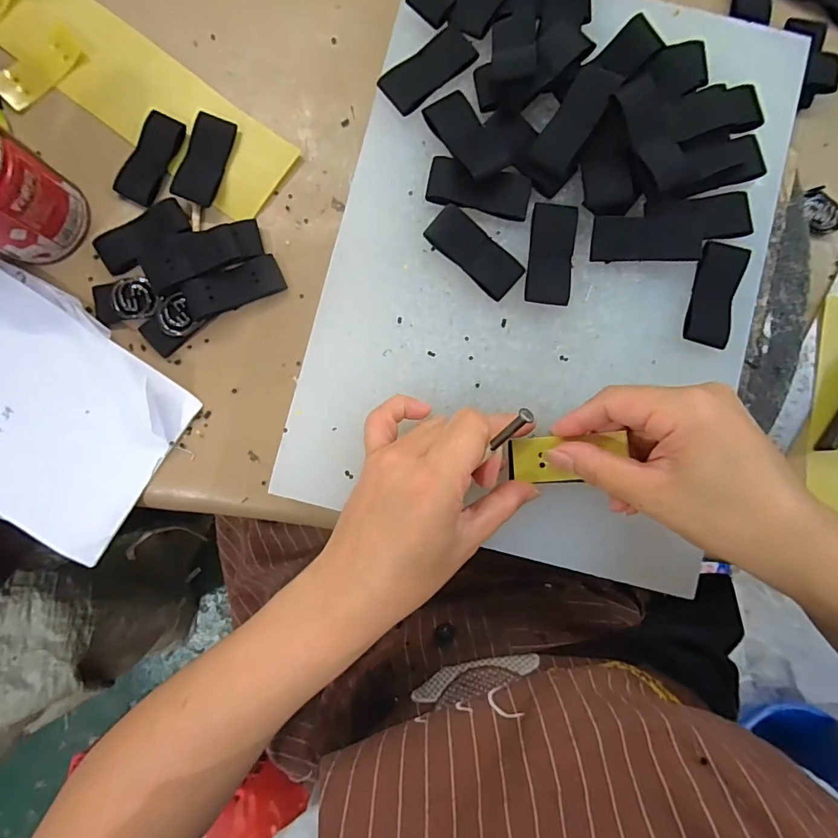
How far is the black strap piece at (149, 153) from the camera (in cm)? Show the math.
Endpoints: (171, 117), (129, 201)
Physical size ≈ 6.3 cm
Size in pixels = sqrt((171 - 129)^2 + (201 - 117)^2) = 94 px
Focal length ≈ 470 px
Depth = focal length * physical size / size in pixels = 470 * 6.3 / 94 = 31.5 cm
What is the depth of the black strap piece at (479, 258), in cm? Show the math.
Endpoints: (435, 218), (512, 287)
Physical size ≈ 6.2 cm
Size in pixels = sqrt((512 - 435)^2 + (287 - 218)^2) = 103 px
Depth = focal length * physical size / size in pixels = 470 * 6.2 / 103 = 28.3 cm
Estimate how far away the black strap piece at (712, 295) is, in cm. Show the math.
Endpoints: (728, 244), (702, 345)
Physical size ≈ 6.2 cm
Size in pixels = sqrt((728 - 702)^2 + (345 - 244)^2) = 104 px
Depth = focal length * physical size / size in pixels = 470 * 6.2 / 104 = 28.0 cm
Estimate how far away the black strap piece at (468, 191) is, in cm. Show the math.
Endpoints: (428, 177), (529, 199)
Physical size ≈ 6.2 cm
Size in pixels = sqrt((529 - 428)^2 + (199 - 177)^2) = 103 px
Depth = focal length * physical size / size in pixels = 470 * 6.2 / 103 = 28.3 cm
